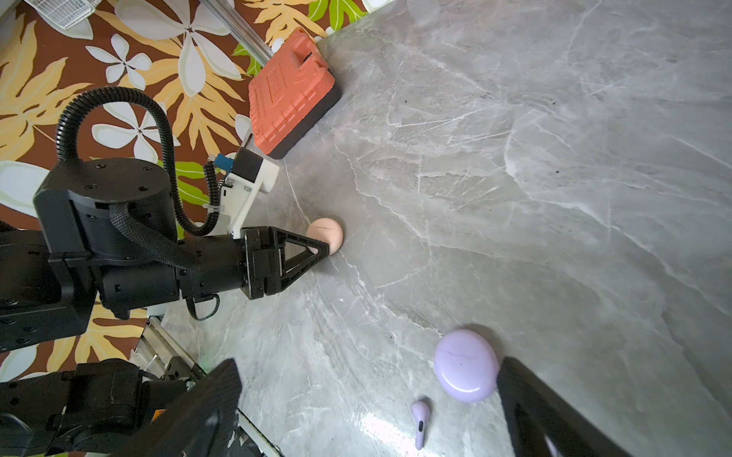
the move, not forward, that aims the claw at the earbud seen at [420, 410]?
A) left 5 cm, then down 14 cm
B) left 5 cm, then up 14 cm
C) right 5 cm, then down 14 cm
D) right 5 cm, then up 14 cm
C
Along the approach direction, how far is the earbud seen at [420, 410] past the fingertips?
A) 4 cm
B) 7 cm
B
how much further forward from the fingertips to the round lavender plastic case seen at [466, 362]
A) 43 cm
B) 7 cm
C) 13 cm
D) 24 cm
B
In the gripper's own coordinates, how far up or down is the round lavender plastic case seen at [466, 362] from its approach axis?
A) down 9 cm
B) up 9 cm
A
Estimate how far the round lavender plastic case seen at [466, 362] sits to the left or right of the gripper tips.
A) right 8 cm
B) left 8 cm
A
